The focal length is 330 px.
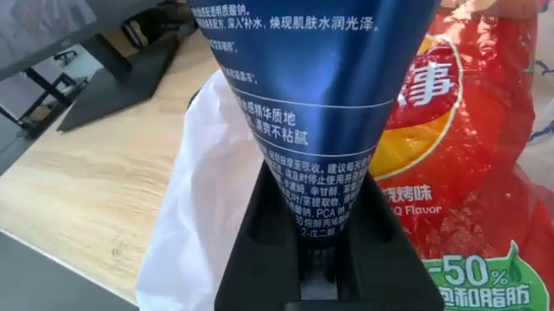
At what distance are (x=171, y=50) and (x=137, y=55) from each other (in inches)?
3.92

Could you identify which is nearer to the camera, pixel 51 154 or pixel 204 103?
pixel 204 103

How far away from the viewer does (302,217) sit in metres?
0.083

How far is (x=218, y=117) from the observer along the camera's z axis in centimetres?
20.2

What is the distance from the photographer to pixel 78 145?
0.562 meters

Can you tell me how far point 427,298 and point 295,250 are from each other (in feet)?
0.100

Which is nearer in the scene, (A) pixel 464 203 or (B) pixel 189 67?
(A) pixel 464 203

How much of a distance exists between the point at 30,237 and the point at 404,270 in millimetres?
526

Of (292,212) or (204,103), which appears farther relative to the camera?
(204,103)

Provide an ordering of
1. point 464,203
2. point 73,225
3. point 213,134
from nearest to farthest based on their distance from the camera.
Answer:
point 464,203, point 213,134, point 73,225

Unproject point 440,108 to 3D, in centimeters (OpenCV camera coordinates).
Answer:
(6.6, -1.9, 13.2)

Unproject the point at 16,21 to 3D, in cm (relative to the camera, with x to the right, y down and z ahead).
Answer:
(-41.5, -21.4, 53.9)

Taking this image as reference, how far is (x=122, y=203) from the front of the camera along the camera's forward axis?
1.312ft

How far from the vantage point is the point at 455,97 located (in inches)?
5.18

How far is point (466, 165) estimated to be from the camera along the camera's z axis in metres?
0.128

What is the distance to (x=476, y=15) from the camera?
0.136m

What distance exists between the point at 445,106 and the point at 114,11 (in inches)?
20.82

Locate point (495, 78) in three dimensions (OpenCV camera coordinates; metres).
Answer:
(0.088, -0.031, 0.133)

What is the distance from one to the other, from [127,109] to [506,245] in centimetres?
55.5

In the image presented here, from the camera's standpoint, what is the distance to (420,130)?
0.435ft

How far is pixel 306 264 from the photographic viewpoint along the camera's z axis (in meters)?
0.093

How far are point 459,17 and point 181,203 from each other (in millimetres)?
152

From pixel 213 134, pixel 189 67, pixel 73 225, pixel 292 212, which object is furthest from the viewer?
pixel 189 67
